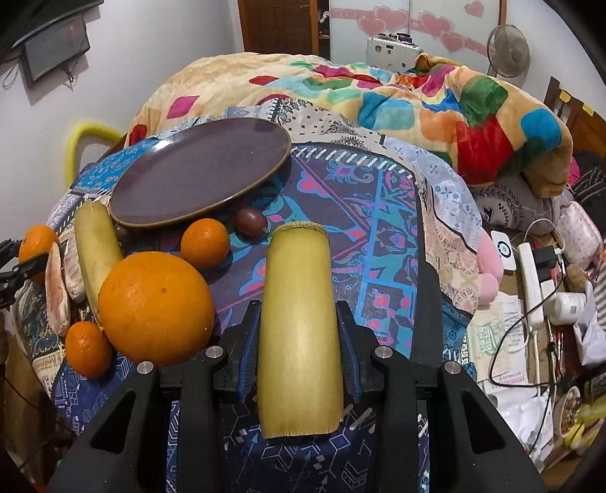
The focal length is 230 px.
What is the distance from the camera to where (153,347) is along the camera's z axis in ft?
0.264

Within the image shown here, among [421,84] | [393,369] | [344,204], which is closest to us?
[393,369]

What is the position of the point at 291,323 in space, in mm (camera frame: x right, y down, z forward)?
(-2, 30, 96)

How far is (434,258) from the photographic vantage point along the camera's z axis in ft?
0.498

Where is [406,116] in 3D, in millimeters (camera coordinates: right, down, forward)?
(222, -270, 376)

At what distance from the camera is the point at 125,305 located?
0.080m

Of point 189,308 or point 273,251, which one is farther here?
point 273,251

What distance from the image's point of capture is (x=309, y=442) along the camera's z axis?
0.277ft

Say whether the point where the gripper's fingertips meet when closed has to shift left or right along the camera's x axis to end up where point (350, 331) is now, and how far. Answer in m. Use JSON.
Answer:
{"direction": "right", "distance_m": 0.021}

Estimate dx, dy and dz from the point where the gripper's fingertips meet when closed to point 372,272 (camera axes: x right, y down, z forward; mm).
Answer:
(45, -24, 9)

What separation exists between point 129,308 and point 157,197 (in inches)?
5.91

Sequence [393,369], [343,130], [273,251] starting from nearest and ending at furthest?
1. [393,369]
2. [273,251]
3. [343,130]

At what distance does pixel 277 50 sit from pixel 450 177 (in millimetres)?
2530

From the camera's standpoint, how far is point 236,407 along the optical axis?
9.7 cm

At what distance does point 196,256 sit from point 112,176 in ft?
0.863

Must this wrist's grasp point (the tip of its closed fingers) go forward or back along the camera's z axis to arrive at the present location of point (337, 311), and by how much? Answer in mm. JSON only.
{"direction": "back", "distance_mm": 23}

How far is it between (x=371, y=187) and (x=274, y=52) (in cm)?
268.5

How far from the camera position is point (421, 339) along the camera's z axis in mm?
111

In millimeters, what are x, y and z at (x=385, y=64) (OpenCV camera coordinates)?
(578, -1215, 1074)

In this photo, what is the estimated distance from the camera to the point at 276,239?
0.439 ft

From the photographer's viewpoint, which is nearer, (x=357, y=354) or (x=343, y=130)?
(x=357, y=354)

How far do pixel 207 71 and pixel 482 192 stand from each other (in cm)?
82.6

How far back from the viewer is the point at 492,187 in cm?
34.9

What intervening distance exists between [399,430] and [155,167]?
304mm

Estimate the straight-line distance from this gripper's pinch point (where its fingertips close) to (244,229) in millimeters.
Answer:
68

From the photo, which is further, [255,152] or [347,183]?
[255,152]

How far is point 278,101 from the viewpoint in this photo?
0.356 m
